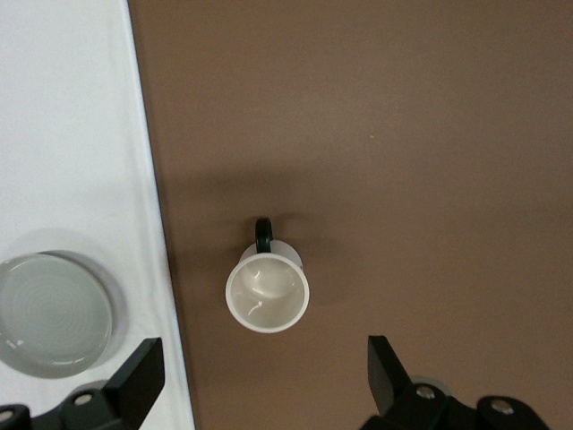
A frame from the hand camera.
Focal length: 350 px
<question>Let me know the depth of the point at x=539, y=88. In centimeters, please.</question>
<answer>42.8 cm</answer>
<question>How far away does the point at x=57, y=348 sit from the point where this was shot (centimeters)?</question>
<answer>49.7 cm</answer>
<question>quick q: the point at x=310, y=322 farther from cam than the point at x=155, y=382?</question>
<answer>yes</answer>
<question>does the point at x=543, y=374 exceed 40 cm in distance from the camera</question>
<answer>yes</answer>
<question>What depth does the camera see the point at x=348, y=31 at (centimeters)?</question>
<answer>41.9 cm</answer>
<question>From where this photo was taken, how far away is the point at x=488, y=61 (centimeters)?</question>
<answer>42.3 cm</answer>
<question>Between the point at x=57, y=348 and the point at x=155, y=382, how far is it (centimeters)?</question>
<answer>47.1 cm</answer>
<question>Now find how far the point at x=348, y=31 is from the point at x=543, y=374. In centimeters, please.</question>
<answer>54.8 cm</answer>
